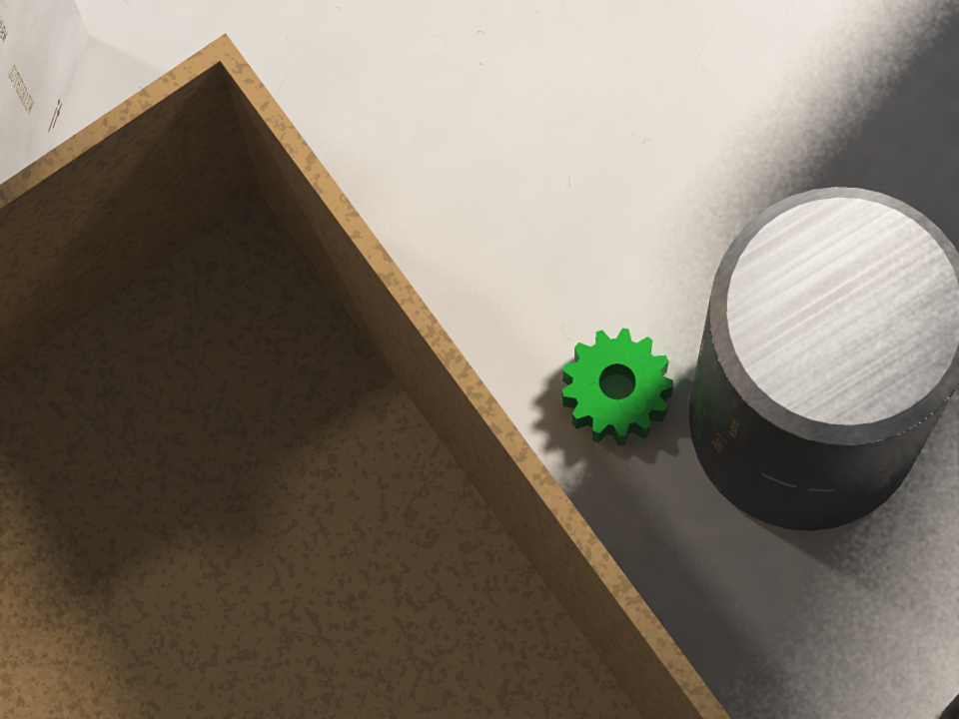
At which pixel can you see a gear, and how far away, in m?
(624, 364), 0.859 m

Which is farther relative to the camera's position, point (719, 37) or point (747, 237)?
point (719, 37)

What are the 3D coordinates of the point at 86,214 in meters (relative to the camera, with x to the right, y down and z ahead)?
(-0.104, -0.038, 0.805)

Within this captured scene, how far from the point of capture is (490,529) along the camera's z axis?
859 mm

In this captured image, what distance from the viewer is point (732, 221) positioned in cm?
88.2

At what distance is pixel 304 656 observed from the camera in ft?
2.793

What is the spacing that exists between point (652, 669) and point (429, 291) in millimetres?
167

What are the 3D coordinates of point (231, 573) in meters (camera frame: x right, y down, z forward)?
(-0.070, 0.060, 0.857)

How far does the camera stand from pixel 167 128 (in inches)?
31.03

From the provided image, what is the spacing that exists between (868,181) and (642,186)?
6.6 cm

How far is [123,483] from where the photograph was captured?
34.03 inches

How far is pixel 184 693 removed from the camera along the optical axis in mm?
850

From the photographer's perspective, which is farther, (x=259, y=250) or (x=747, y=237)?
(x=259, y=250)

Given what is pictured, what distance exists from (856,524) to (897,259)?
0.425ft

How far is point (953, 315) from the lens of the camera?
0.748 metres

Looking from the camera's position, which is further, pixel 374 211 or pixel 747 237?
pixel 374 211

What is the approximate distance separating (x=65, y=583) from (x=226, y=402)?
6.8 cm

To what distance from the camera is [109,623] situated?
0.855 m
